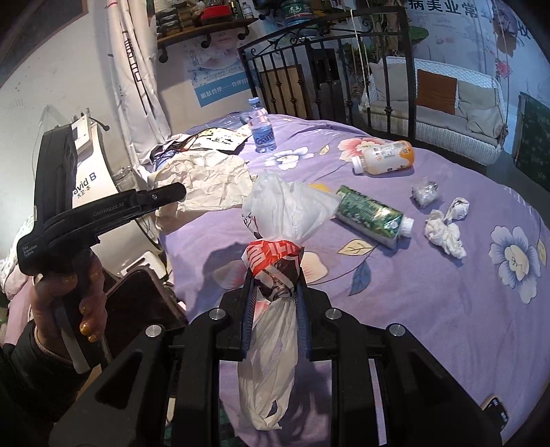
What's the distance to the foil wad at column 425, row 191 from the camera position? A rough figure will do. 30 centimeters
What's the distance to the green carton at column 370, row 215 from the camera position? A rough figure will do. 27 centimeters
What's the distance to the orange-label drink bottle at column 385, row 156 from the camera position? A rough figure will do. 37 centimeters
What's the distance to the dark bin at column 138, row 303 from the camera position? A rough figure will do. 44 centimeters
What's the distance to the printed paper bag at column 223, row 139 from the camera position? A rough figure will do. 69 centimeters
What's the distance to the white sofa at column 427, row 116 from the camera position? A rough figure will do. 100 centimeters
